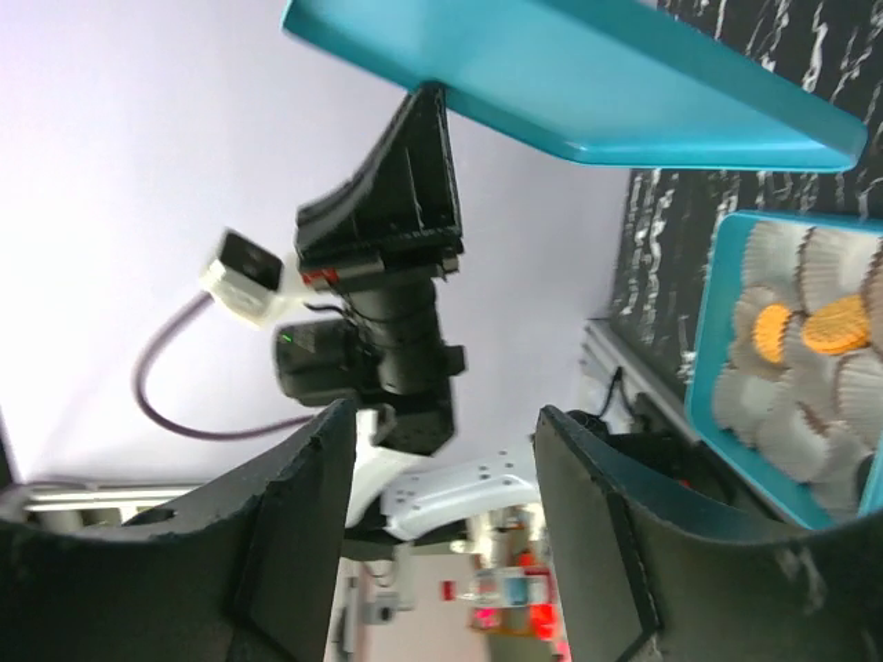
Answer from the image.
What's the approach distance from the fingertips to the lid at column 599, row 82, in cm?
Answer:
12.1 centimeters
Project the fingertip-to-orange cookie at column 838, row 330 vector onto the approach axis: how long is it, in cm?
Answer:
13.8 centimeters
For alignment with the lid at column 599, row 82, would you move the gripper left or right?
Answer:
right
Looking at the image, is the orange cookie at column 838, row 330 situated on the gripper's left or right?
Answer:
right
